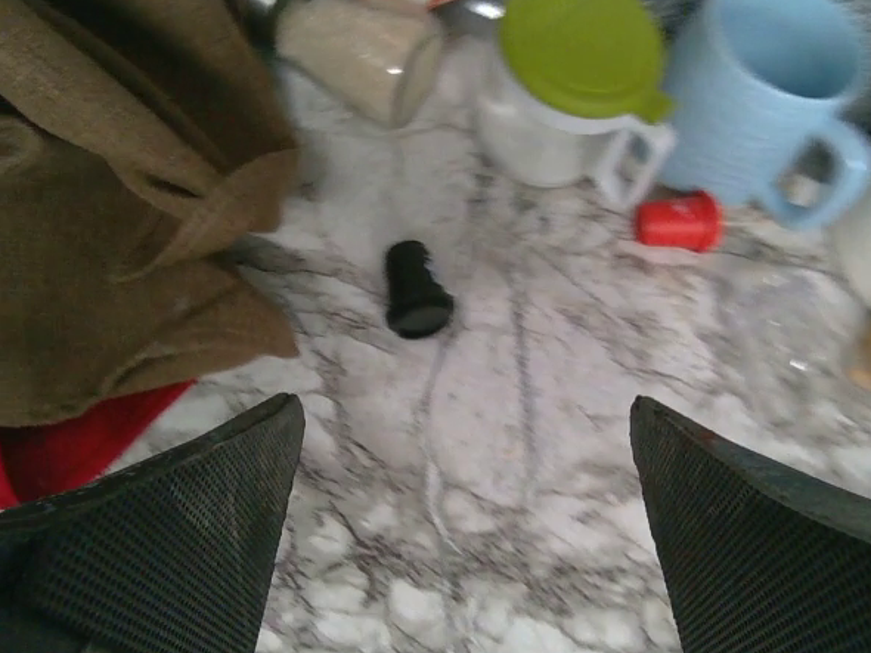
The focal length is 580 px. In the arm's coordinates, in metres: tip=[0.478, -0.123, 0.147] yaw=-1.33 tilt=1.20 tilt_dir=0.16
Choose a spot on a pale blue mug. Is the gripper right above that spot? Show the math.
Pale blue mug: at (768, 62)
Spot straight below the gripper: (397, 463)
Offset right in the image ≈ 0.203 m
Offset up in the image ≈ 0.229 m
Image right, in the arm's axes = (cos(yaw), sin(yaw)) = (cos(-1.33), sin(-1.33)) = (0.238, -0.971)
Image up, in the arm's axes = (-sin(yaw), cos(yaw)) = (0.971, 0.238)
Move = offset right × image right + offset up × image up = 0.203 × (0.238, -0.971) + 0.229 × (0.971, 0.238) = (0.271, -0.143) m
New position = tip + move = (0.478, -0.123) + (0.271, -0.143) = (0.749, -0.266) m
Length of the move = √(0.271² + (-0.143)²) = 0.306 m
Lined up (within 0.02 m)? 0.306 ≥ 0.02, so no
